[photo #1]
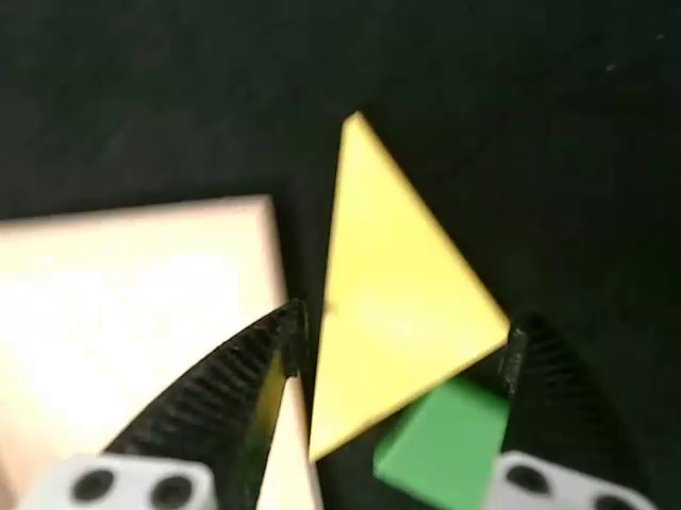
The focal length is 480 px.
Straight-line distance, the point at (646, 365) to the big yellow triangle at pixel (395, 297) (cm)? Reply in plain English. About 7.4 cm.
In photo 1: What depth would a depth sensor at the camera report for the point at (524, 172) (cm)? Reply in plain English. Roughly 11.9 cm.
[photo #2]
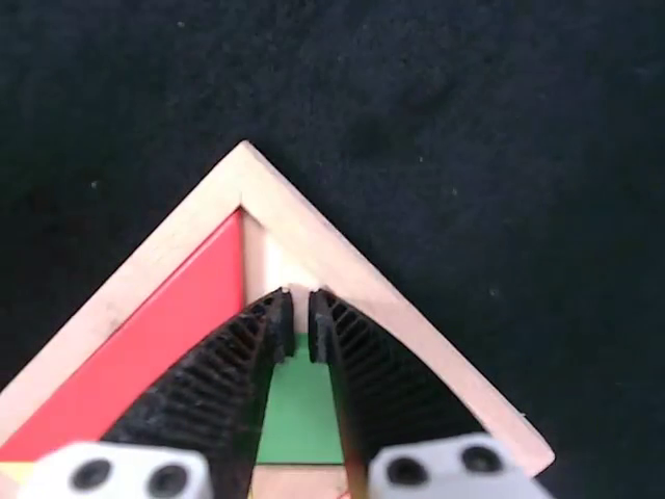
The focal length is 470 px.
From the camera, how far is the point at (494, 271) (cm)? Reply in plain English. I'd estimate 12.9 cm.
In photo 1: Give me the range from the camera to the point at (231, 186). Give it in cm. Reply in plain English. The point at (231, 186) sits about 12.4 cm away.
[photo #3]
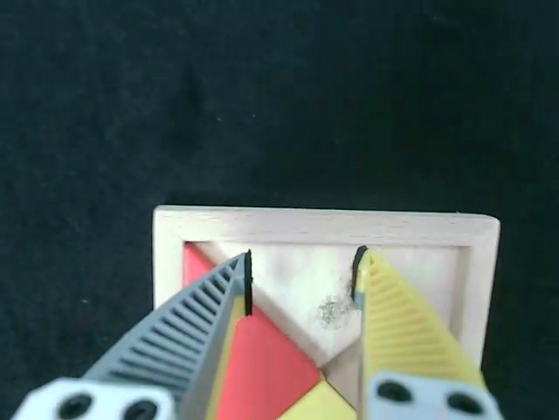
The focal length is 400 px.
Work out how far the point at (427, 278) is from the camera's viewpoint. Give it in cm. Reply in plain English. Looks like 14.1 cm.
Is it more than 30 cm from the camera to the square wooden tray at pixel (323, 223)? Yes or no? no
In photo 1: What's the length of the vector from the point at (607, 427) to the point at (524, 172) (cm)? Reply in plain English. Roughly 6.0 cm in a straight line.
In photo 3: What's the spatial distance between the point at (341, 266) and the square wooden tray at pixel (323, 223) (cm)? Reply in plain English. Estimated: 1.7 cm.
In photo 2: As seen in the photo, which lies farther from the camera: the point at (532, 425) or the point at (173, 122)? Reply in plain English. I think the point at (532, 425).
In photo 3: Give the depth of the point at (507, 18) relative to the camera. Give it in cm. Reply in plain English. I'd say 12.8 cm.
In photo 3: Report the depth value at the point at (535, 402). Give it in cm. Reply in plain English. I'd say 15.7 cm.
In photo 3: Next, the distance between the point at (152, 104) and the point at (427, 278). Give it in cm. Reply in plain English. roughly 11.0 cm
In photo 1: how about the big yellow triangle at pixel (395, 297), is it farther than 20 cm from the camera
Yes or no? no
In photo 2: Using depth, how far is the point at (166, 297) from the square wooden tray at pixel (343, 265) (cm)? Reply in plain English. ~4.7 cm
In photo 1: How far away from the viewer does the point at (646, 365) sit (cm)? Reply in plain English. 13.6 cm, roughly.
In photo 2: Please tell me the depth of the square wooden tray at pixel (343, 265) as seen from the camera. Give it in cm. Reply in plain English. Estimated at 12.4 cm.
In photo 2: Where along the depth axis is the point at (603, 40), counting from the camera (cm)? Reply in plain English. Looks like 11.3 cm.
